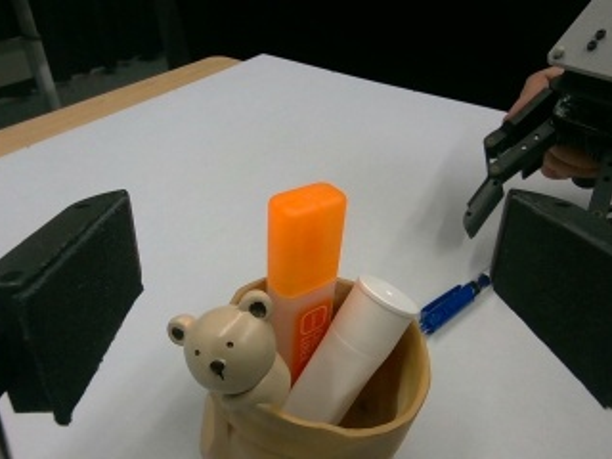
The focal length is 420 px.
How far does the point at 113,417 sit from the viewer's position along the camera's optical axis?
0.195 meters

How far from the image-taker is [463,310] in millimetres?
269

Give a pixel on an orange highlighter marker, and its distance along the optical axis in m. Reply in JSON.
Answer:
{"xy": [306, 259], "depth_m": 0.141}

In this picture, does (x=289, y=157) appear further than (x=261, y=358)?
Yes

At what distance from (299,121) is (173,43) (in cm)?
120.9

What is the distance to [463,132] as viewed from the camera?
48.0cm

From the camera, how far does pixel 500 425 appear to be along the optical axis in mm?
210

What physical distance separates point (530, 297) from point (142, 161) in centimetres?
36.1

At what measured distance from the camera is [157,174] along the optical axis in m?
0.364

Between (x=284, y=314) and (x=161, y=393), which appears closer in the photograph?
(x=284, y=314)

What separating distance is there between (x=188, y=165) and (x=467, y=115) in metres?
0.348

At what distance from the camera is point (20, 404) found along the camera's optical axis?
65 mm

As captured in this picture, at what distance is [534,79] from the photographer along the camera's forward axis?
31.1 cm

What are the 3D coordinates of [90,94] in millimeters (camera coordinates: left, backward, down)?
(1070, -2005, -670)

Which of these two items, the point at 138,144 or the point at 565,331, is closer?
the point at 565,331

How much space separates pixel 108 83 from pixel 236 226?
7.291 ft

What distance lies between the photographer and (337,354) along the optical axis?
0.150 m

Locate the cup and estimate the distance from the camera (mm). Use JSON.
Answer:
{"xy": [379, 402], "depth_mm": 178}

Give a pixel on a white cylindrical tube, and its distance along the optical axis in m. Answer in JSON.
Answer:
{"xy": [350, 349], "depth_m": 0.148}

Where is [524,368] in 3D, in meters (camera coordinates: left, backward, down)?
(-0.123, -0.239, 0.078)
